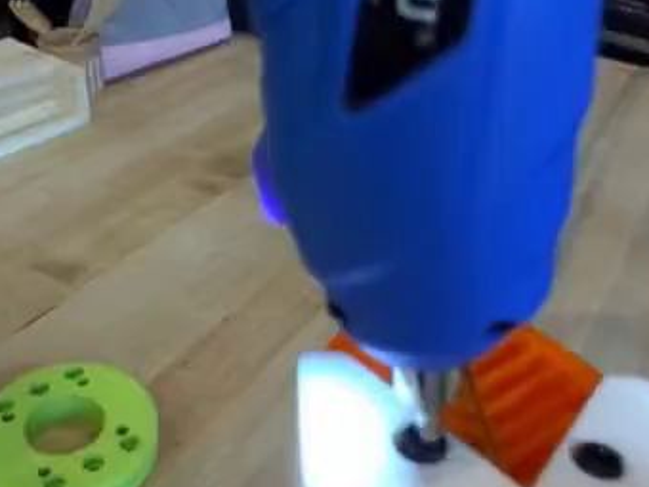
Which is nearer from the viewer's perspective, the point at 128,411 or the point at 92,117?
the point at 128,411

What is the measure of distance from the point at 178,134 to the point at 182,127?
0.015m

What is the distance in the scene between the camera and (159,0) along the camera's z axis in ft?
2.459

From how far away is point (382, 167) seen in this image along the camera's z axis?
0.091 meters

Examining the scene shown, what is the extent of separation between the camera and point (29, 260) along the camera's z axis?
463 millimetres

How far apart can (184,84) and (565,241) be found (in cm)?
41.7

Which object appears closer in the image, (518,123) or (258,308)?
(518,123)

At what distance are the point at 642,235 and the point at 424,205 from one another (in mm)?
522

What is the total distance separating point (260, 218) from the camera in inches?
20.94

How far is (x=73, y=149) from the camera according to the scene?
0.598 m

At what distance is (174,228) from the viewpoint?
0.509 m

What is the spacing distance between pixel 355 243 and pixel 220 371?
310 mm

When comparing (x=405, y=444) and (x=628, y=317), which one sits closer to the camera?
(x=405, y=444)

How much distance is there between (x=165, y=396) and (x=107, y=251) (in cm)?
14.7

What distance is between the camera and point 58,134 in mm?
619

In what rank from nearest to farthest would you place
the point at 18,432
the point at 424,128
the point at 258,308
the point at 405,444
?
the point at 424,128
the point at 405,444
the point at 18,432
the point at 258,308

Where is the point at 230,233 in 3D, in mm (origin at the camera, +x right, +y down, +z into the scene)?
(-70, -7, 511)

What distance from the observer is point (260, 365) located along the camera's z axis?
400 millimetres

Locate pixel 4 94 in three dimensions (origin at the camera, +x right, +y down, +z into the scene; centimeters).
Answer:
(-27.7, -12.9, 58.5)

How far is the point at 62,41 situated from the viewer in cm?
66.0

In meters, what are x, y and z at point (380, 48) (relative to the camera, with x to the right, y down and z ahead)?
(0.006, -0.023, 0.084)

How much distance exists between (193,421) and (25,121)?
0.369 m

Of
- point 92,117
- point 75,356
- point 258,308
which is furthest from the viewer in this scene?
point 92,117
